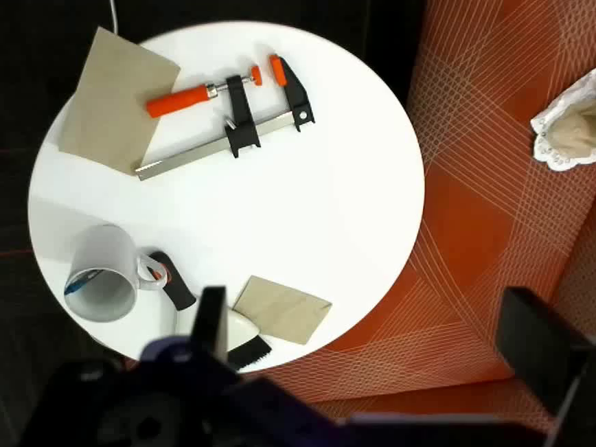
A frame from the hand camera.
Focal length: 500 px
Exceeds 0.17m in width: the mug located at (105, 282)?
no
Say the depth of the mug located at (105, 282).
71.7cm
